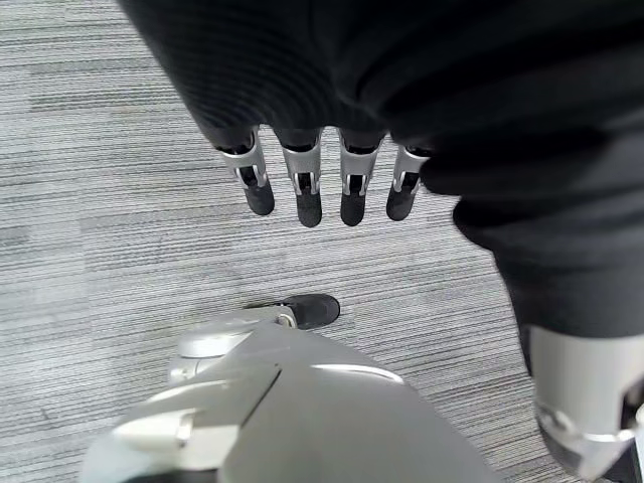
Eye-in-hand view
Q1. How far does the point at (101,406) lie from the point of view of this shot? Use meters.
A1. 0.477 m.

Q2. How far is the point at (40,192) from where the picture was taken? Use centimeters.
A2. Estimated at 49.1 cm.

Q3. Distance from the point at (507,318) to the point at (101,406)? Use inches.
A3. About 27.6 in apart.

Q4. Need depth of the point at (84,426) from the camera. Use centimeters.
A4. I'd estimate 46.9 cm.

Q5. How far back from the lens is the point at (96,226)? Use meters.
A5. That's 0.500 m.

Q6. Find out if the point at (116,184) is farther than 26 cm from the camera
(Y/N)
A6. Y

